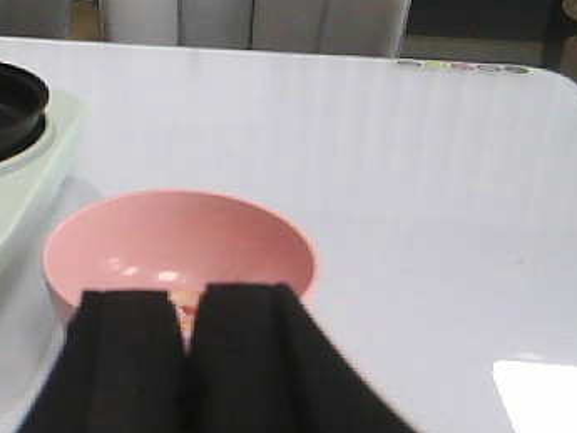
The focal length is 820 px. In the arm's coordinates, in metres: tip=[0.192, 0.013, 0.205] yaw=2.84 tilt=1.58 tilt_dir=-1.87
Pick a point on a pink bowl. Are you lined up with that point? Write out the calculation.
Pink bowl: at (183, 241)
Where the gripper would land, going straight down: (189, 350)
Offset right in the picture ≈ 0.002 m
Offset up in the picture ≈ 0.295 m
Picture right, in the arm's axes = (cos(yaw), sin(yaw)) = (cos(2.84), sin(2.84)) = (-0.955, 0.297)
Picture up, in the arm's axes = (-sin(yaw), cos(yaw)) = (-0.297, -0.955)
Move = offset right * picture right + offset up * picture up = 0.002 * (-0.955, 0.297) + 0.295 * (-0.297, -0.955) = (-0.090, -0.281) m
Goal = tip + move = (0.192, 0.013) + (-0.090, -0.281) = (0.102, -0.268) m
Length of the move = sqrt((-0.090)^2 + (-0.281)^2) = 0.295 m
Lined up (within 0.02 m)? 0.295 >= 0.02, so no
